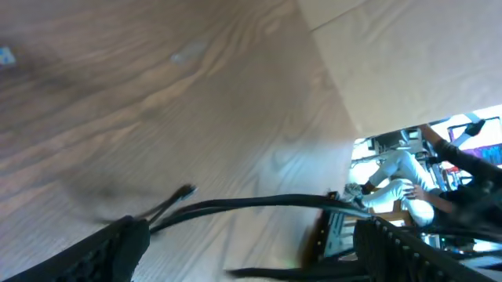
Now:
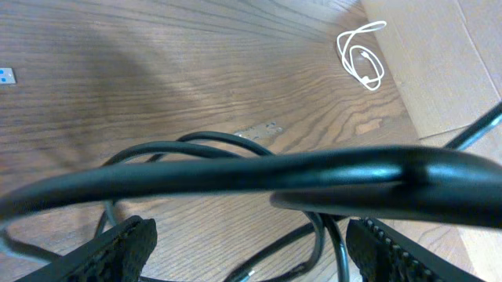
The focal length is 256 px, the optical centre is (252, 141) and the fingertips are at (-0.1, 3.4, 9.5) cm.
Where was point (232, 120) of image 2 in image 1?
[165, 44]
